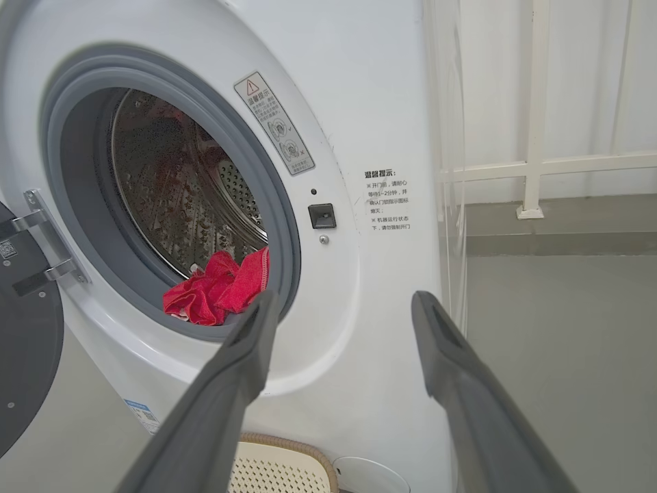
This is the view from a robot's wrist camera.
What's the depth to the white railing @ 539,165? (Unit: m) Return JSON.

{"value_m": 0.847}

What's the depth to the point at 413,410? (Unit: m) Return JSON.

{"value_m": 0.318}

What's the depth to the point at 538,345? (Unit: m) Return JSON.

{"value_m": 0.641}

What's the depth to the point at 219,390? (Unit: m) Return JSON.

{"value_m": 0.065}

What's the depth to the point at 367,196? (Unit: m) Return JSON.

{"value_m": 0.231}

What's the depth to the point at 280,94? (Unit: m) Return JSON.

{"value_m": 0.236}

